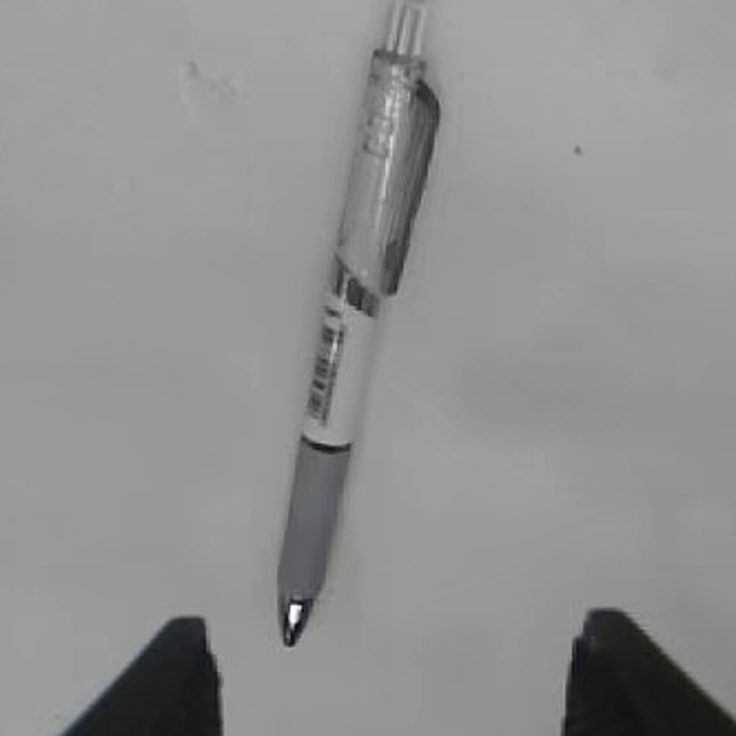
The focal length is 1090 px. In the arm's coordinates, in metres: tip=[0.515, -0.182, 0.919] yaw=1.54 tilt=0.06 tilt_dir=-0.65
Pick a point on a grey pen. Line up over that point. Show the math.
Grey pen: pixel (400, 105)
Spot straight below the gripper: (395, 274)
Gap right in the picture ≈ 0.001 m
Gap up in the picture ≈ 0.034 m
Picture right, in the arm's axes = (cos(yaw), sin(yaw)) = (cos(1.54), sin(1.54)) = (0.031, 1.000)
Picture up, in the arm's axes = (-sin(yaw), cos(yaw)) = (-1.000, 0.031)
Move = gap right × picture right + gap up × picture up = 0.001 × (0.031, 1.000) + 0.034 × (-1.000, 0.031) = (-0.034, 0.002) m
New position = tip + move = (0.515, -0.182) + (-0.034, 0.002) = (0.481, -0.180) m
Distance to move = √((-0.034)² + 0.002²) = 0.034 m
Lined up to begin with (within 0.02 m)? 0.034 ≥ 0.02, so no
